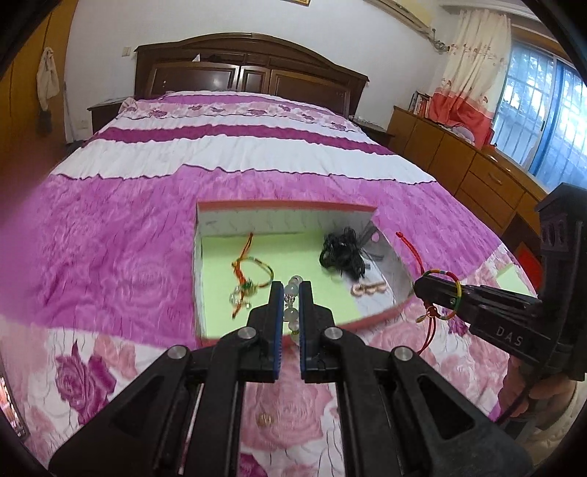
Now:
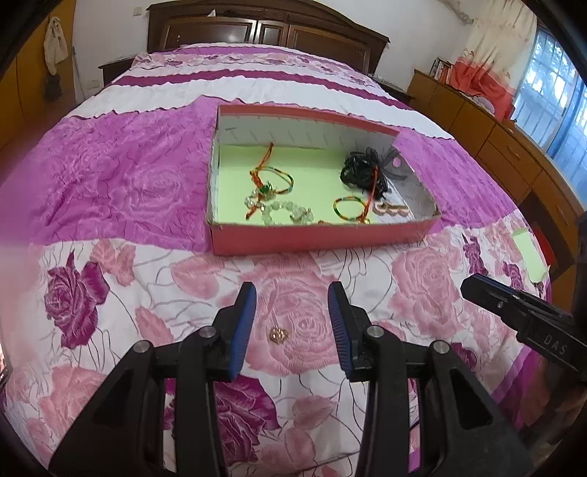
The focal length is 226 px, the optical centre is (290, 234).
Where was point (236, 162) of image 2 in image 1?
[218, 252]
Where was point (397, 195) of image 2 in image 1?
[376, 270]
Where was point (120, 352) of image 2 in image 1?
hidden
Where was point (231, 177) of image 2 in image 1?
[214, 270]
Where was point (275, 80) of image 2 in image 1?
[256, 138]
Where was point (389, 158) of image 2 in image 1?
[366, 237]
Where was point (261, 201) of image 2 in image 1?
[244, 298]
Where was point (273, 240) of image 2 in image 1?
hidden
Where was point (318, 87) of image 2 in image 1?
[299, 142]
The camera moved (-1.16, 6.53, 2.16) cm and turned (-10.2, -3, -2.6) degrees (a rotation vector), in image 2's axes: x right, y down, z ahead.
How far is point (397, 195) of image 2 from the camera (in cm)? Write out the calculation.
Same point in image 1: (376, 270)
Lens distortion: too large to triangulate
Depth by eye ≈ 32.9 cm
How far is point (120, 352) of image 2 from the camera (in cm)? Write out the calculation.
Same point in image 1: hidden, so can't triangulate
Depth by eye ≈ 12.3 cm
